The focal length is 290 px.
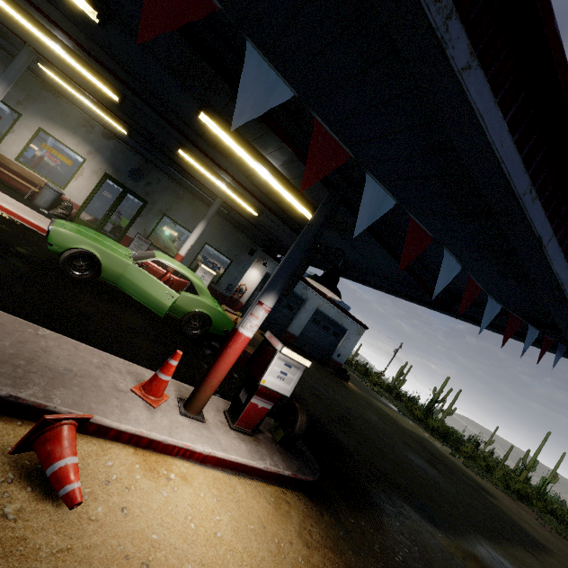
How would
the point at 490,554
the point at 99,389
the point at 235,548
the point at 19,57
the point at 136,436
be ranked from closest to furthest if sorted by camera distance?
1. the point at 235,548
2. the point at 136,436
3. the point at 99,389
4. the point at 490,554
5. the point at 19,57

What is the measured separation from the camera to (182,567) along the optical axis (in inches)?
91.6

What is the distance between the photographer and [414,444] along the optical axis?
53.2 feet

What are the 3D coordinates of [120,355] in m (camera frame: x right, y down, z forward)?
(-2.74, 1.19, 4.83)

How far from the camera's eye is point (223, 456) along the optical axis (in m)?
3.75

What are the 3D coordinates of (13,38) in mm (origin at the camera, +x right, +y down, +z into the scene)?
(-8288, -7548, 8784)

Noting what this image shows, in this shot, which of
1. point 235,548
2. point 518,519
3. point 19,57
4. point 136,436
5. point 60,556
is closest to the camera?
point 60,556

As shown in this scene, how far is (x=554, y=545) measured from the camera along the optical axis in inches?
601

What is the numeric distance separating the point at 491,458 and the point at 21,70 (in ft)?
245

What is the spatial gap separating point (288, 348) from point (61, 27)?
6972 millimetres

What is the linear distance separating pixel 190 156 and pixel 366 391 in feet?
85.6

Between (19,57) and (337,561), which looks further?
(19,57)

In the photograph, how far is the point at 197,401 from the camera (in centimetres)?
408

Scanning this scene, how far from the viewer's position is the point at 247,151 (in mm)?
5278

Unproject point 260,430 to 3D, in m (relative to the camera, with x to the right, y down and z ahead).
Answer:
(-0.42, 2.54, 5.00)

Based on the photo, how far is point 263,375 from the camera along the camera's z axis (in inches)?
171

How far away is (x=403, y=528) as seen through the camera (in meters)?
5.51

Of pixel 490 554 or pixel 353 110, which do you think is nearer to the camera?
pixel 353 110

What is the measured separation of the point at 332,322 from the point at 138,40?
66.2ft

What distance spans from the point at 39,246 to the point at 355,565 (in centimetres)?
897

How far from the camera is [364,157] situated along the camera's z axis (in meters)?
3.54

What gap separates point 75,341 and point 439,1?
198 inches

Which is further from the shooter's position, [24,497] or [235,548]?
[235,548]
